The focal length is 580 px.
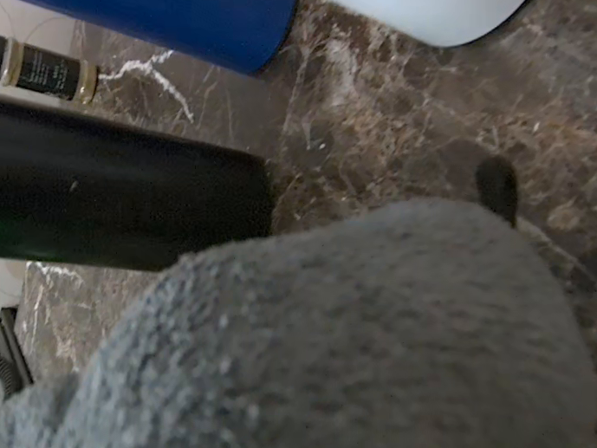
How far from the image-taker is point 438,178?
21.6 centimetres

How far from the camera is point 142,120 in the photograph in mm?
420

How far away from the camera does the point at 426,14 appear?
19.2 centimetres

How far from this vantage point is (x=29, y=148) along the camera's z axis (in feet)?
0.698

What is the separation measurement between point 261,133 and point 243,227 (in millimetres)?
52

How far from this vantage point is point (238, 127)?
1.042 feet

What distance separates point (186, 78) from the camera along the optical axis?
37.1 cm

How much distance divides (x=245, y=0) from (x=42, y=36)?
0.448m

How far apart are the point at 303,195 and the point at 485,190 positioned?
0.091 metres

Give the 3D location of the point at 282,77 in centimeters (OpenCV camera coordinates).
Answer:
(-1.0, -6.9, 29.2)

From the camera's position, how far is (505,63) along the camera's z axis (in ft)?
0.660

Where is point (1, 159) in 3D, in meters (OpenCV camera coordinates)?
(-0.113, -0.023, 0.205)

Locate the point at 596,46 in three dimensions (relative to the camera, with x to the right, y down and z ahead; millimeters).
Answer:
(84, -48, 180)

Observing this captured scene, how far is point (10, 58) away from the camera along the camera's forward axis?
1.502 feet

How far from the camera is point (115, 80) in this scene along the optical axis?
0.472m
